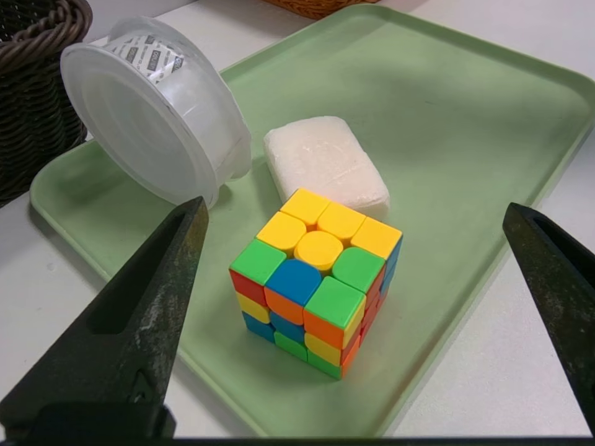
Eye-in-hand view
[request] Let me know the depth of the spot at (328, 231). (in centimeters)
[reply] About 17.7 centimeters
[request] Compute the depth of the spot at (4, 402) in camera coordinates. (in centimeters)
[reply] About 6.4 centimeters
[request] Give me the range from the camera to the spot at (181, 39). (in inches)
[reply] About 8.1 inches
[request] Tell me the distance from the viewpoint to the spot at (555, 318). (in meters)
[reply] About 0.090 meters
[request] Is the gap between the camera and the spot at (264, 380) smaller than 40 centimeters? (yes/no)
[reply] Yes
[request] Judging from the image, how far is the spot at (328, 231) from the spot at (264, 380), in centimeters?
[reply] About 7.9 centimeters
